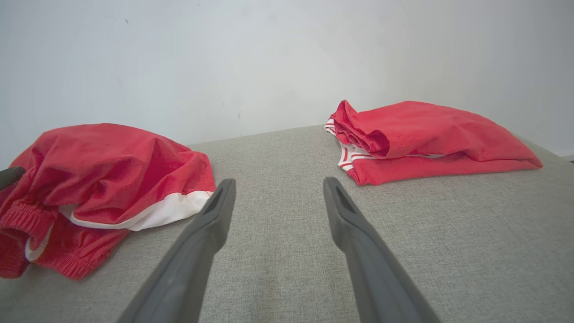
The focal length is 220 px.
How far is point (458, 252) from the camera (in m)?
0.166
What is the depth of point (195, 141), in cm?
60.1
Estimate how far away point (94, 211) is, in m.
0.191
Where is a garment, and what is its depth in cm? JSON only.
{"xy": [114, 182], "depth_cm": 18.9}
